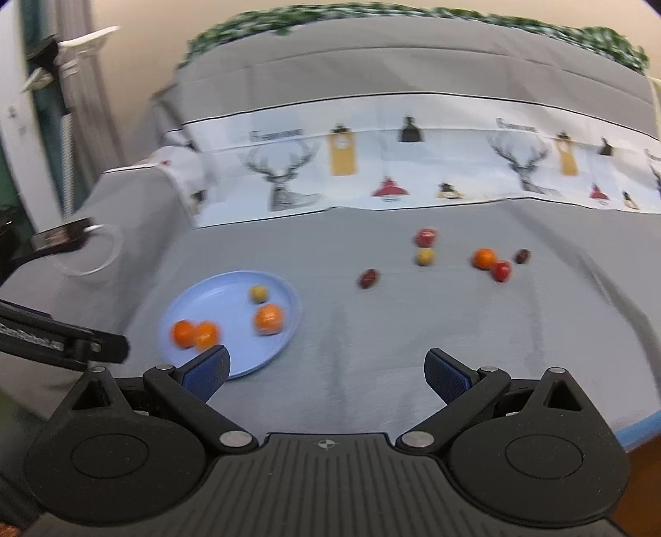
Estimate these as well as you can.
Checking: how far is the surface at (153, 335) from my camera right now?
41.5 cm
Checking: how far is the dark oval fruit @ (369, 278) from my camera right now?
45.5 cm
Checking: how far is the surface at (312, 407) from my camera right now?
31.2 cm
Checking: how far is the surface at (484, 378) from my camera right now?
8.2 cm
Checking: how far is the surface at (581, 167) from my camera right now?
60.4 cm
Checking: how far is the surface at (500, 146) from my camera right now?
64.2 cm
